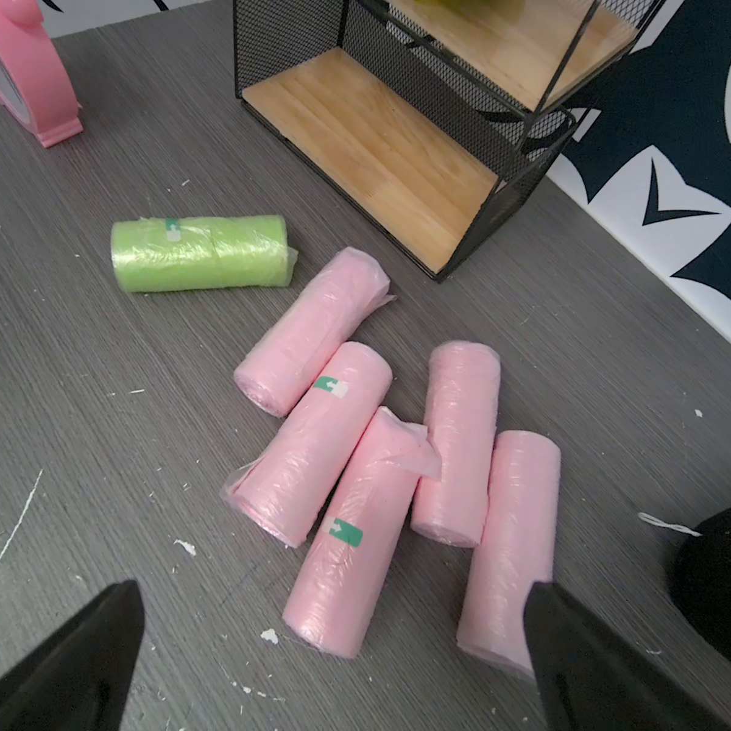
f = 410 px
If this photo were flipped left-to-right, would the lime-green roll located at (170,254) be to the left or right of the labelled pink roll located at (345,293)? right
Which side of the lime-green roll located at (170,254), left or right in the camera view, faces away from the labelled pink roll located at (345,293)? left
